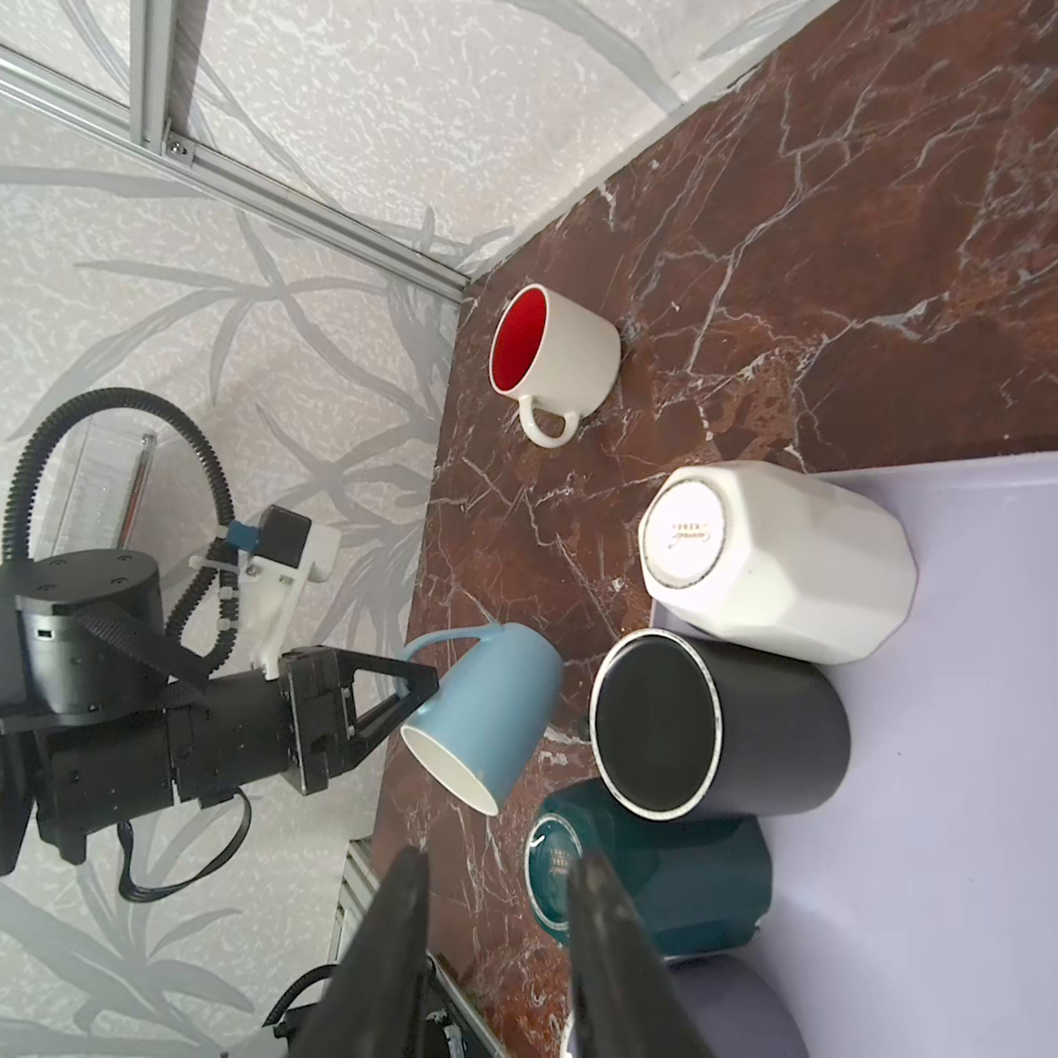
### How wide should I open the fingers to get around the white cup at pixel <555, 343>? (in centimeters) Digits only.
11.1

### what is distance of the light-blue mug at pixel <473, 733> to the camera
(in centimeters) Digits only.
37.5

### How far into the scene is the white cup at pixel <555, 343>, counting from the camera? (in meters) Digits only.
0.457

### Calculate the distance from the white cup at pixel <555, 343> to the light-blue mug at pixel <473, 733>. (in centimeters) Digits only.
27.3

